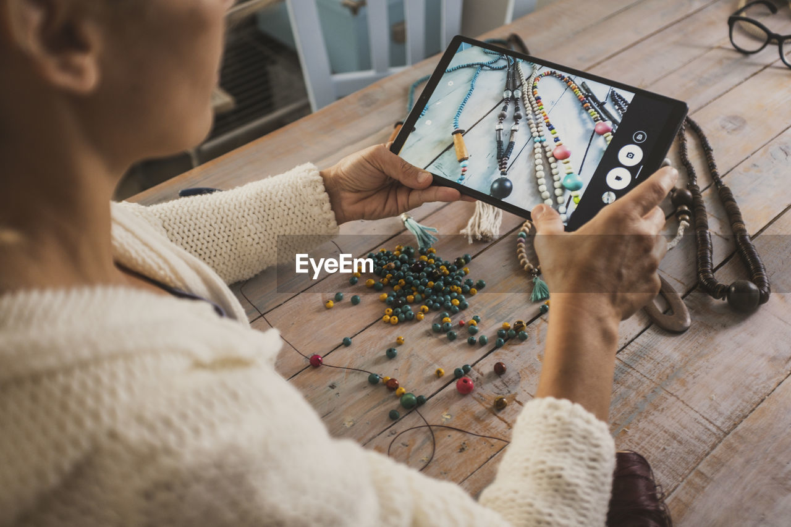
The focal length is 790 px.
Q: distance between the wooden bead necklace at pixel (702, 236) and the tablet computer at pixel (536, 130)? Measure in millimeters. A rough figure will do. 195 millimetres or so.
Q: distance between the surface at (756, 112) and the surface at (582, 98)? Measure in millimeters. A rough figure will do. 298 millimetres or so.
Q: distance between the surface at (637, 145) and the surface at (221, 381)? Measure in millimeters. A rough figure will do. 437 millimetres or so.
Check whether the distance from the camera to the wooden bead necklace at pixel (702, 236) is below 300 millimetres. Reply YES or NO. NO.
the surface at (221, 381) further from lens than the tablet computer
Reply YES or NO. NO.
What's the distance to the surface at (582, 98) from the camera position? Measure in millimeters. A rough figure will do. It's 737 millimetres away.
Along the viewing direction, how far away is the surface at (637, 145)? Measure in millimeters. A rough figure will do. 701 millimetres.
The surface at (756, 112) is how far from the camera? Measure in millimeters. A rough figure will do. It's 909 millimetres away.
